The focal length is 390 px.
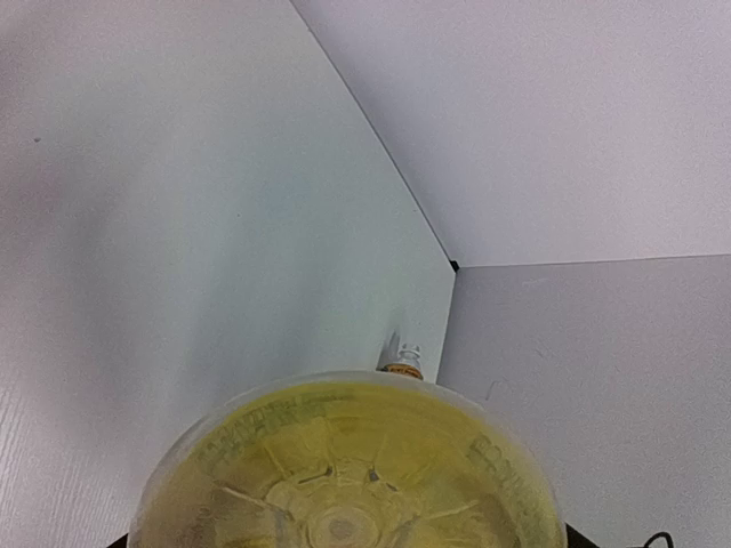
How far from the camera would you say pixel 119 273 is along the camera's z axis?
256 millimetres

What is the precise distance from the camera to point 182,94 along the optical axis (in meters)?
0.305

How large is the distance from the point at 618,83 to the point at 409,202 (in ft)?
1.366

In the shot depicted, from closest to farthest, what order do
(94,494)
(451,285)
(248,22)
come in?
(94,494) → (248,22) → (451,285)

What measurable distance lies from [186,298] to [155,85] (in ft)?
0.618

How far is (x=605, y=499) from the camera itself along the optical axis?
0.515m

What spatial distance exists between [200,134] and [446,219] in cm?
58.8

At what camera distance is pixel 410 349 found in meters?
0.592

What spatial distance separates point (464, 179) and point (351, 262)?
309mm

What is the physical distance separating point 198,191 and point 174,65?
0.122 meters

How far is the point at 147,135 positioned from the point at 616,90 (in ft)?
1.946

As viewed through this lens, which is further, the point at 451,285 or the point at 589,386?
the point at 451,285

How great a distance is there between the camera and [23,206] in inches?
7.56

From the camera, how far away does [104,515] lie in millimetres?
214

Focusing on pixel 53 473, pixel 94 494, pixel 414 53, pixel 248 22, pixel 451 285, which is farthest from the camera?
pixel 451 285

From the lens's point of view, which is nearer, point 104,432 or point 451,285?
point 104,432

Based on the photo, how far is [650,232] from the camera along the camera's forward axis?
64.2cm

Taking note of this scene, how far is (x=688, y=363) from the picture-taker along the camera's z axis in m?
0.553

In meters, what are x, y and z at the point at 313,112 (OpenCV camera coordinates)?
(-0.053, -0.199, 0.470)

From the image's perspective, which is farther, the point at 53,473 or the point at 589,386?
the point at 589,386

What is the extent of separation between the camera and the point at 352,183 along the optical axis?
0.540 m

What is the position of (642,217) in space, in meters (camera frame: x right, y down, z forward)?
(0.567, -0.099, 0.618)

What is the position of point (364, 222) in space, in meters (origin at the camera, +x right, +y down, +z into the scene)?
(0.015, -0.067, 0.564)
